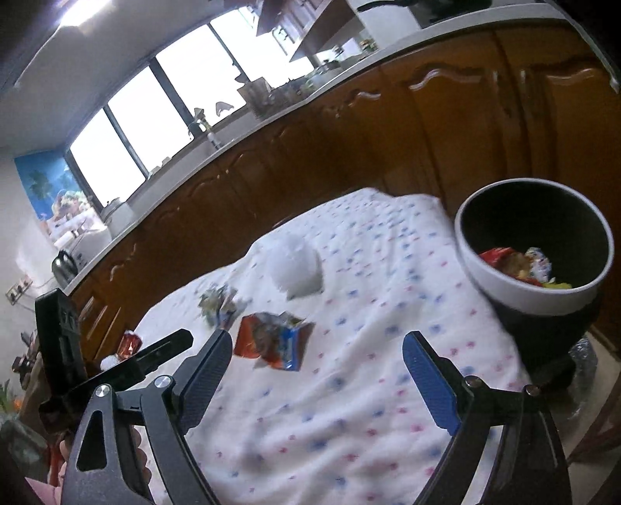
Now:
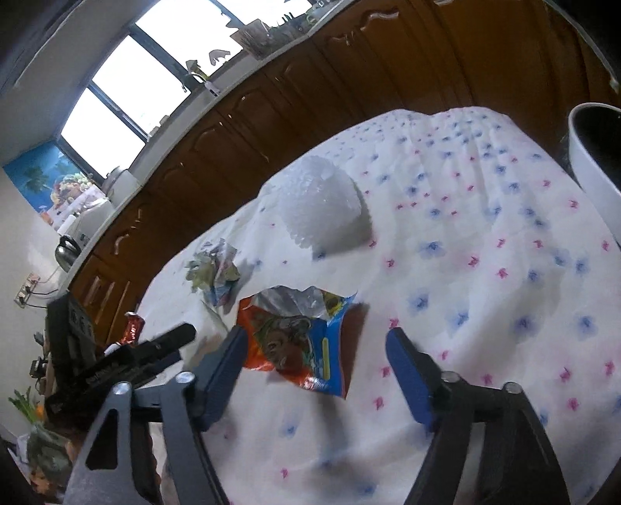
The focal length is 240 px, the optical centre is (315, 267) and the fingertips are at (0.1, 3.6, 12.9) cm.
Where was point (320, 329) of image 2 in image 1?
[287, 333]
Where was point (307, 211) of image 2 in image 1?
[285, 271]
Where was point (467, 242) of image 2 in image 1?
[373, 290]
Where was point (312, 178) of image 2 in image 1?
[289, 251]
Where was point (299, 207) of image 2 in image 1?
[280, 267]
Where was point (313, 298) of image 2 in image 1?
[284, 320]
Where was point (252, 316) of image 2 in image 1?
[251, 321]
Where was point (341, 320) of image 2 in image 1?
[298, 330]
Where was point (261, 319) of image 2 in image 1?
[256, 323]
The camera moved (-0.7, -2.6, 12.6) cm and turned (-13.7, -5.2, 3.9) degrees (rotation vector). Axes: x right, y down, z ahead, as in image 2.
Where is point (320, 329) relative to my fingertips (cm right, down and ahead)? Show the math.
Same point in image 1: (287, 333)
Lens distortion: small
With the camera's turn undone = (287, 333) rotated by (13.7, 5.2, -3.9) degrees = (312, 275)
Disparity in y = 275 - 329 = -54 px
Pixels from centre = 275 - 267 = 8 px
Depth = (focal length · move down - pixels from centre · move ahead) / disparity = (240 · (-2.6) - 8 · 12.6) / (-54) = (-624 - 100.8) / (-54) = -724.8 / (-54) = 13.4 cm
Right of the camera = (x - centre x) · depth / focal length = (320 - 315) · 13.4 / 240 = 0.3 cm
Down from the camera = (y - centre y) · depth / focal length = (329 - 267) · 13.4 / 240 = 3.5 cm
Offset = (right, down, depth) - fingertips = (0.3, 3.5, 13.4) - (0.1, 3.6, 12.9) = (0.2, -0.1, 0.5) cm
Between the fingers? yes
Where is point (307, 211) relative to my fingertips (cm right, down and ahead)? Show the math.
Same point in image 1: (285, 271)
Lens distortion: small
With the camera's turn undone = (285, 271) rotated by (13.7, 5.2, -3.9) degrees = (305, 214)
Disparity in y = 214 - 211 = 3 px, too small to triangulate
Depth ≈ 18.3 cm
Right of the camera = (x - centre x) · depth / focal length = (307 - 315) · 18.3 / 240 = -0.6 cm
Down from the camera = (y - centre y) · depth / focal length = (211 - 267) · 18.3 / 240 = -4.3 cm
Offset = (right, down, depth) - fingertips = (-0.6, -4.3, 18.3) - (0.1, 3.6, 12.9) = (-0.7, -7.9, 5.4) cm
Between the fingers? no
